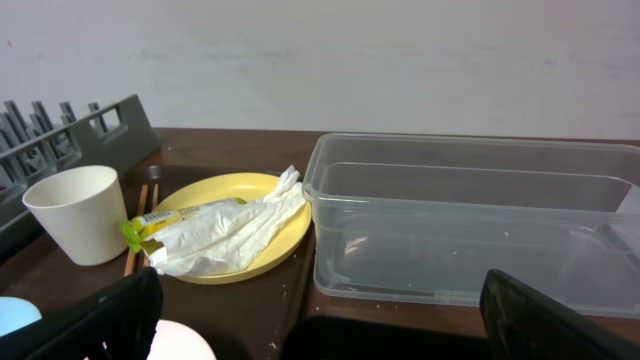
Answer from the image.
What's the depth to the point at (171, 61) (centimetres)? 60.2 cm
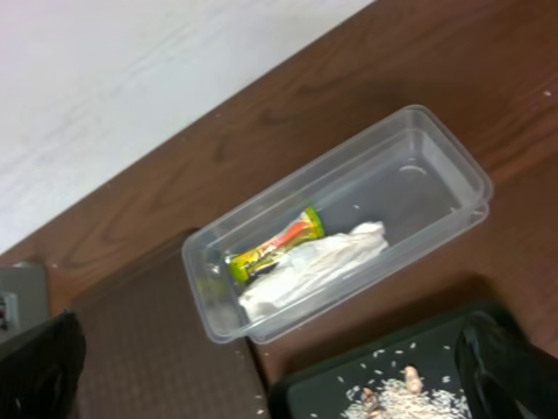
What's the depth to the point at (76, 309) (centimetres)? 59.9 cm
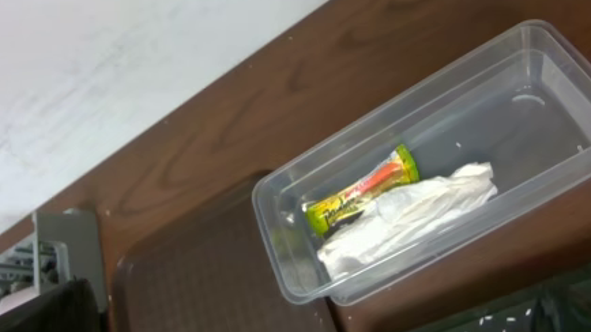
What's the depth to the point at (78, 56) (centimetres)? 56.6 cm
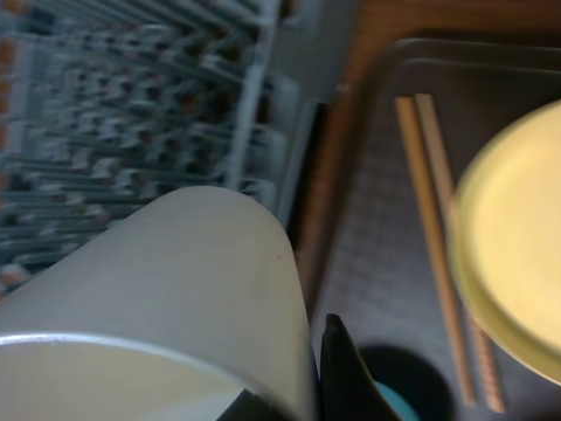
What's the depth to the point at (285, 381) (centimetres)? 6.9 cm
